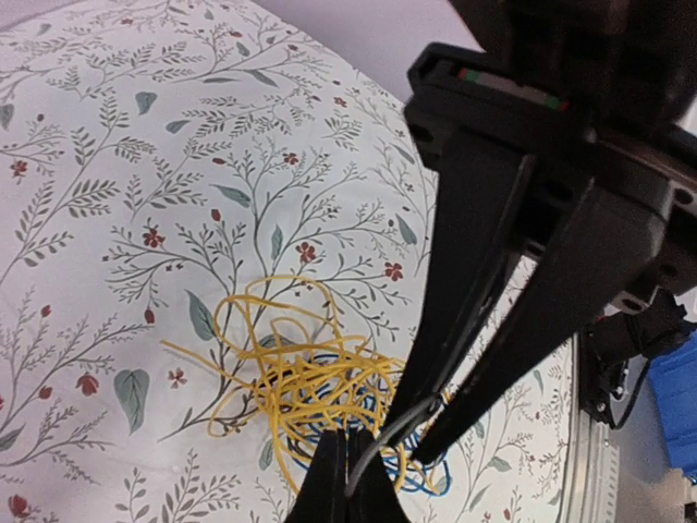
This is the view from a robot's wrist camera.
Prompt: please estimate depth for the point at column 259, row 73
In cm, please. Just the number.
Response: 35

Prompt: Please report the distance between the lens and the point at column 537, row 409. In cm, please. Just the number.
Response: 30

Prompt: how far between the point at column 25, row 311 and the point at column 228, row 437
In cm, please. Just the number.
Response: 13

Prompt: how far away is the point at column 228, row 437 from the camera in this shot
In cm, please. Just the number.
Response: 18

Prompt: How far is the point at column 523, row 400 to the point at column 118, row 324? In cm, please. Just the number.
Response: 33

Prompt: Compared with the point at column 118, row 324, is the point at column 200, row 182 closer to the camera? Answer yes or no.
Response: no

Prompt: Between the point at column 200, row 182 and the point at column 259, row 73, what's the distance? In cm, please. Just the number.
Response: 17

